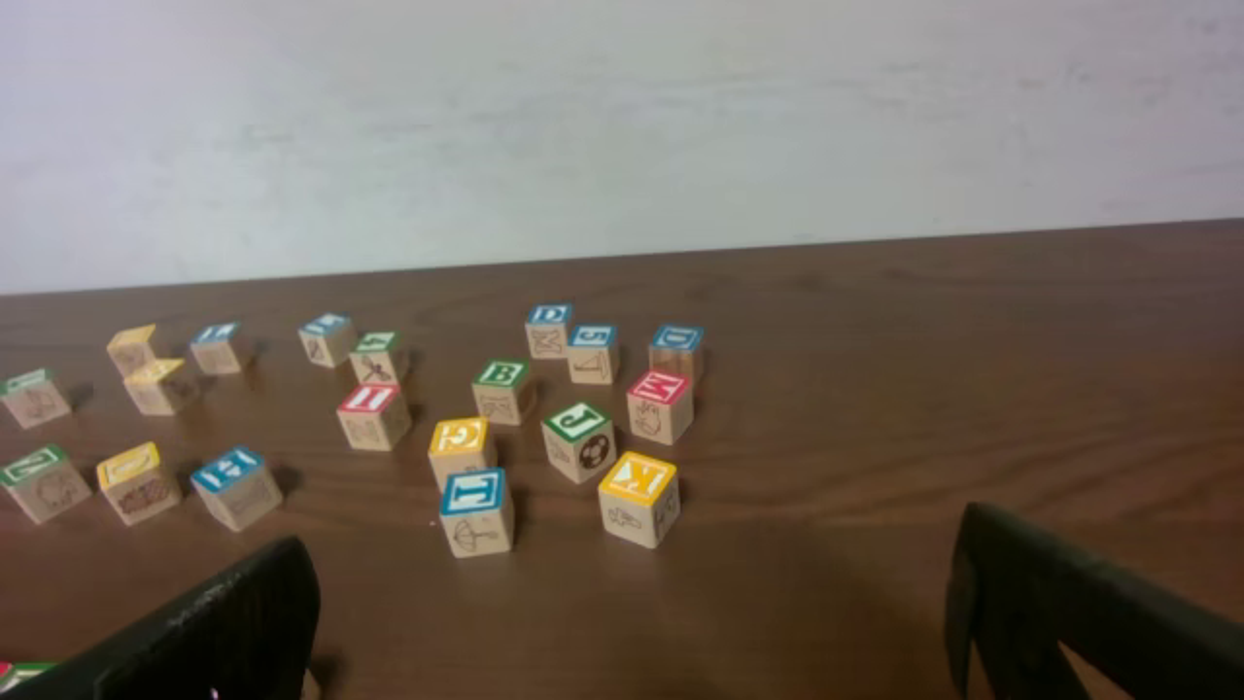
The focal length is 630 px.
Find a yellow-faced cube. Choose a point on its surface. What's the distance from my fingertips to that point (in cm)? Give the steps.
Where the fingertips would meet: pixel (614, 578), depth ≈ 9.5 cm
Yellow-faced cube: pixel (140, 487), depth ≈ 35.9 cm
Ahead = object depth − fingertip depth = 35.9 − 9.5 = 26.4 cm
Right of the fingertips ≈ -27.3 cm
Down from the fingertips ≈ 4.6 cm
Straight-line distance = √(ahead² + right² + down²) = √(26.4² + (-27.3)² + 4.6²) = 38.3 cm
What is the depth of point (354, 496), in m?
0.365
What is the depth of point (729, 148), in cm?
56.9
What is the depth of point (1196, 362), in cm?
38.7
